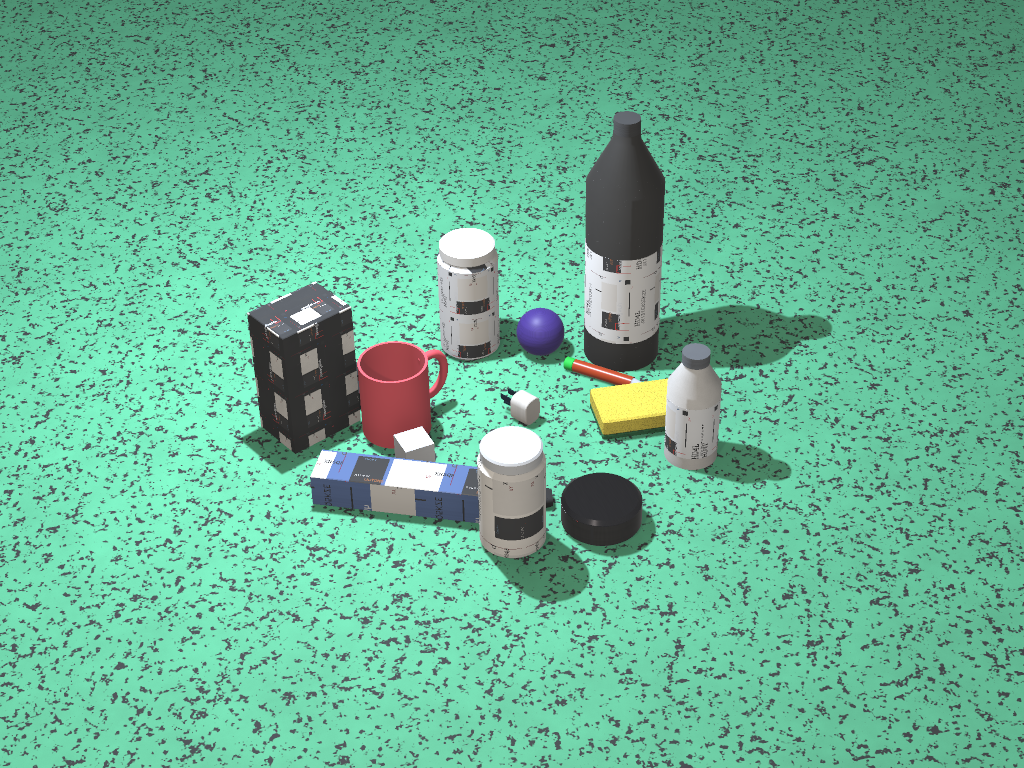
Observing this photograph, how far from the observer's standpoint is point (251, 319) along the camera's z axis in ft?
6.329

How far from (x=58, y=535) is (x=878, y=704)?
2.808 ft

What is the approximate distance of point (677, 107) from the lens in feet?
8.561

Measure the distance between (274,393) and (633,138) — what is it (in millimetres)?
480

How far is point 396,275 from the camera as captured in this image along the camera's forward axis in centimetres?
226.8

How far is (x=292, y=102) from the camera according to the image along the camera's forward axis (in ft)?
8.655

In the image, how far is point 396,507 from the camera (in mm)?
1897

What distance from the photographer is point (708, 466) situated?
195.9 cm

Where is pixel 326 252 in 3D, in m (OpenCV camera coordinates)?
(-0.239, -0.170, 2.313)

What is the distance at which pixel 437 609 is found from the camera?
5.863 feet

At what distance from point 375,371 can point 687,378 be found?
0.357 meters

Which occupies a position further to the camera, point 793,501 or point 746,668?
point 793,501

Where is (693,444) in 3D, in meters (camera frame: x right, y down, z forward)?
(0.196, 0.065, 1.933)

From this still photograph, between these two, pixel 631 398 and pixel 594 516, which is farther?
pixel 631 398

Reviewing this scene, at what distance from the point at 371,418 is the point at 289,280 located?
35.5 centimetres

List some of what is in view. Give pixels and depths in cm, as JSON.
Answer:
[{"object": "jar", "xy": [512, 492], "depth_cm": 178.4}, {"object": "sponge", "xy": [630, 408], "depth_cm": 200.0}]

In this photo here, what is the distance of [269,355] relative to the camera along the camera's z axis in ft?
6.336

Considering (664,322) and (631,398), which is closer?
(631,398)
